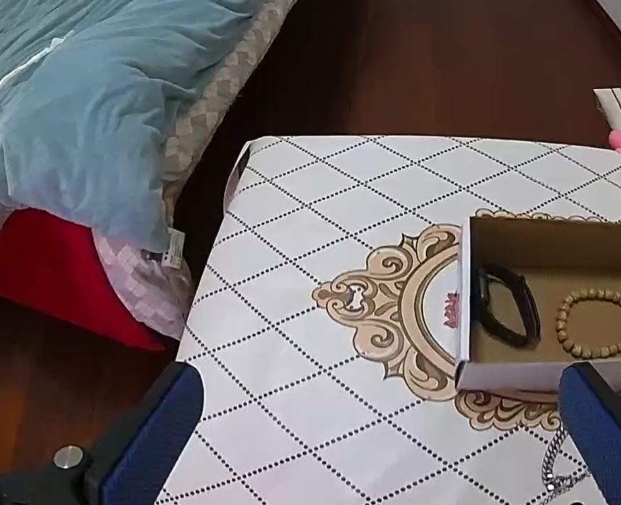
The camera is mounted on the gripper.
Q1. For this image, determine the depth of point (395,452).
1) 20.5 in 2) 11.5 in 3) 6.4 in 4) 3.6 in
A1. 2) 11.5 in

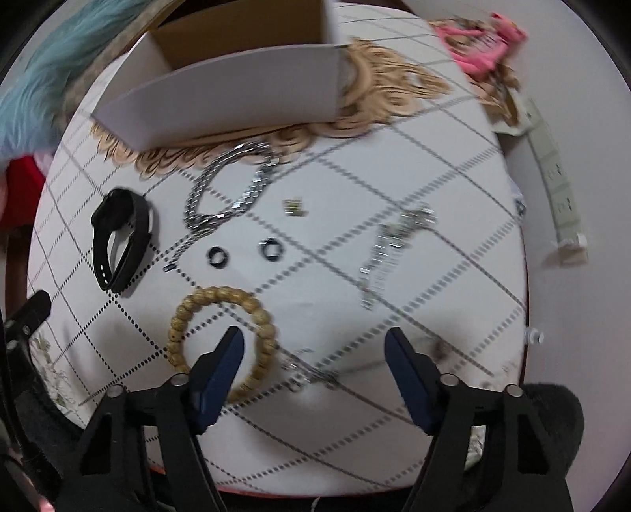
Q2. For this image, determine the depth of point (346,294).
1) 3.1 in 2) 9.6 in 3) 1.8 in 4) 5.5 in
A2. 4) 5.5 in

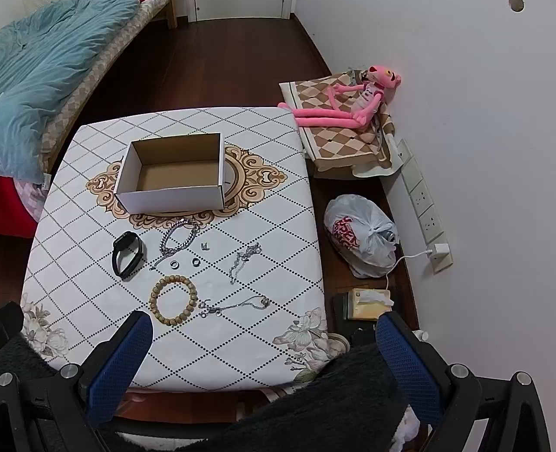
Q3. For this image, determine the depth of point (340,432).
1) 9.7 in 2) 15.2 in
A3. 1) 9.7 in

